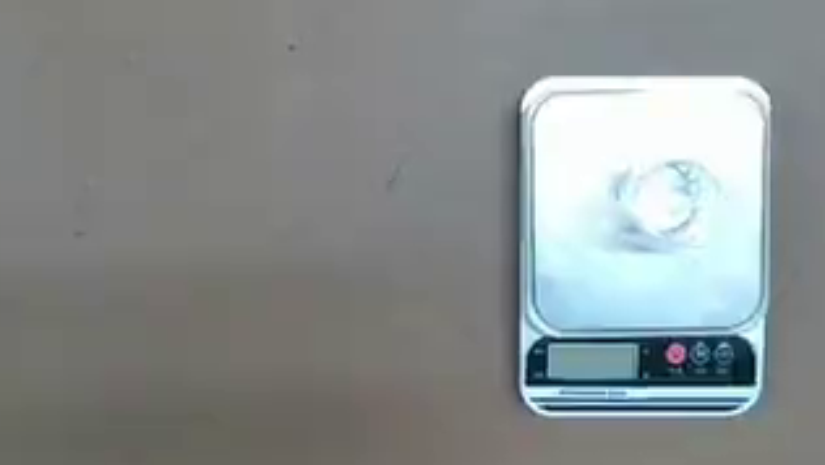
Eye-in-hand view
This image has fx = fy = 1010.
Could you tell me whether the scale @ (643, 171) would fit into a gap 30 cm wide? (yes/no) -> yes
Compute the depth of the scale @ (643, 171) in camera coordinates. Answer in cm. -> 58.5 cm
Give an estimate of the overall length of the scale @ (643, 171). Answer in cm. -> 20.0 cm
